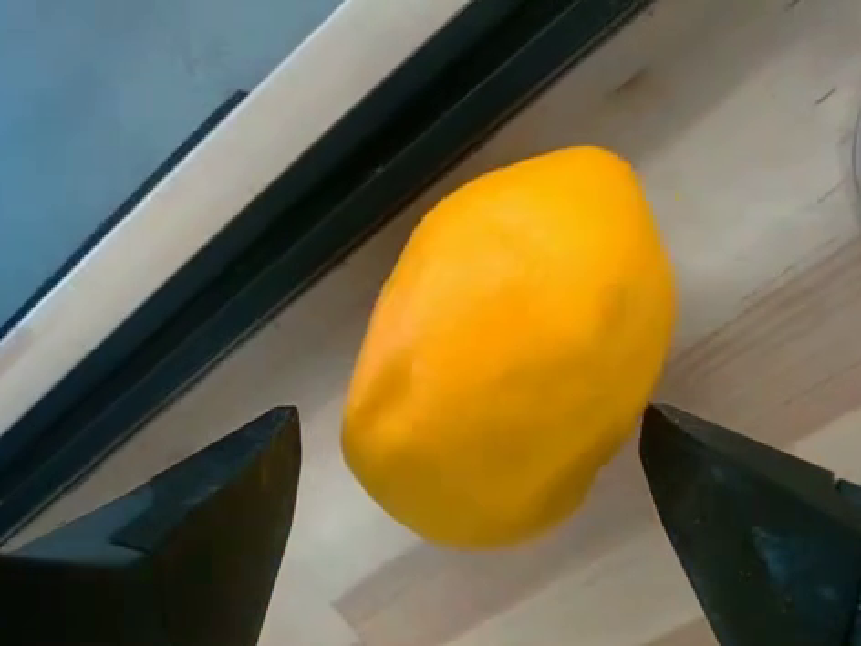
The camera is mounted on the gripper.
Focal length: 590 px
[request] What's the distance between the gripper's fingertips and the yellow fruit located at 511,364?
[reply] Looks like 1.8 centimetres.
